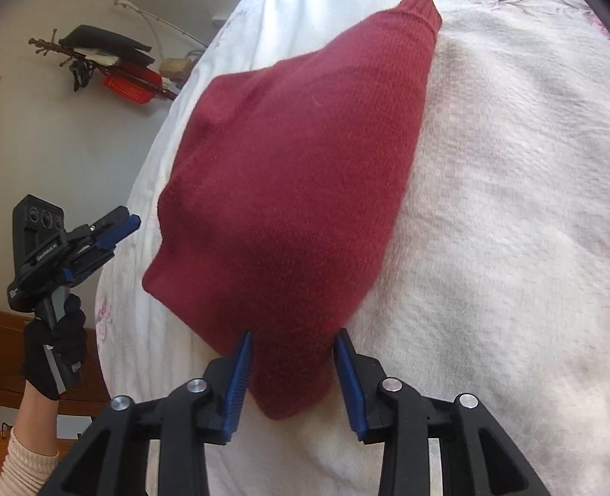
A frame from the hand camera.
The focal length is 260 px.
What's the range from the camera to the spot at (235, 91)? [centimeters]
24.0

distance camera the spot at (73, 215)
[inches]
56.3

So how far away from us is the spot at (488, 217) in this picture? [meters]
0.112

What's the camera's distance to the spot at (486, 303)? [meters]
0.101

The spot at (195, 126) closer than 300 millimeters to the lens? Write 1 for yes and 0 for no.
1

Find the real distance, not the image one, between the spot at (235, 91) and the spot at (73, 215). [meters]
2.057

